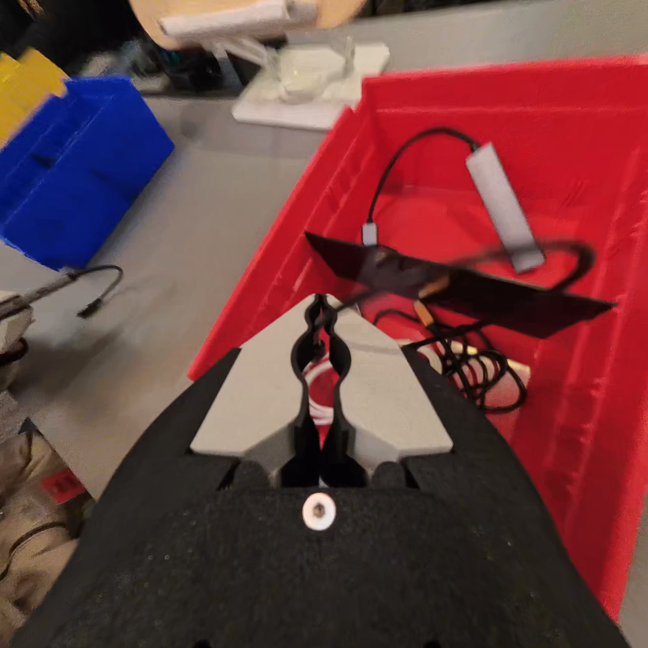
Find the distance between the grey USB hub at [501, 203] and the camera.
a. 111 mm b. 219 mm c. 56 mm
b. 219 mm
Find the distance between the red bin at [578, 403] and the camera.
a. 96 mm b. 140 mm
b. 140 mm
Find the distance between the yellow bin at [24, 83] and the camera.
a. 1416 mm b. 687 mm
b. 687 mm
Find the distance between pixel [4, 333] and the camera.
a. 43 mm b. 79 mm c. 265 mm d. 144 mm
c. 265 mm
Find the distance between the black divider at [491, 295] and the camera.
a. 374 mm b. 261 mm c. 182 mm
c. 182 mm
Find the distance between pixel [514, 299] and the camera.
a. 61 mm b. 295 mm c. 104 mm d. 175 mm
d. 175 mm
